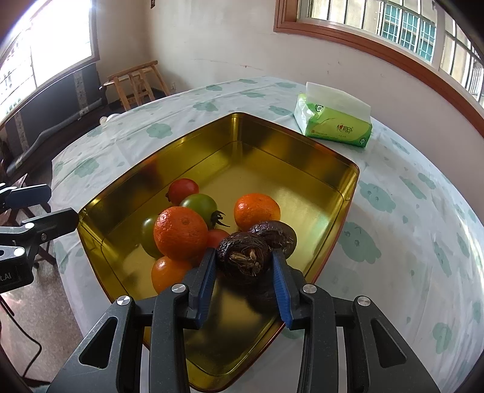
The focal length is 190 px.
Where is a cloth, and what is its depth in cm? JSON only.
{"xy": [394, 231], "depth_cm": 17.8}
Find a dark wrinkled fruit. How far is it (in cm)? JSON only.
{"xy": [278, 234], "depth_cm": 12.9}
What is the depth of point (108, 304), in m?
0.117
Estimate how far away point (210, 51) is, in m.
1.003
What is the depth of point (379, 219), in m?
0.189
